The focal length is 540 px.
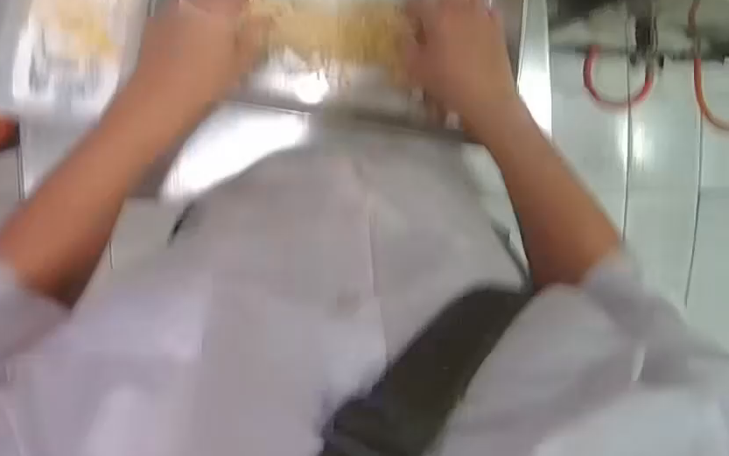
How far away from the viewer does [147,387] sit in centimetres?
18.1

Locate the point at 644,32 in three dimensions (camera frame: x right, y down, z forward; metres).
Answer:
(0.554, -0.351, 0.889)

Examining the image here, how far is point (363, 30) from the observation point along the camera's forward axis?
504mm

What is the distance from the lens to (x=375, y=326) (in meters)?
0.230

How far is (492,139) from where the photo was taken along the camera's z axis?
16.72 inches

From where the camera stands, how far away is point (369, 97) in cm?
52.7

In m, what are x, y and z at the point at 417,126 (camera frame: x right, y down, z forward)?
(0.056, -0.103, 0.550)

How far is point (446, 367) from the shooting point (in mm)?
214

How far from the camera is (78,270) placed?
1.131ft

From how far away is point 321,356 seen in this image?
8.29 inches

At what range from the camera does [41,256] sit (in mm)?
337
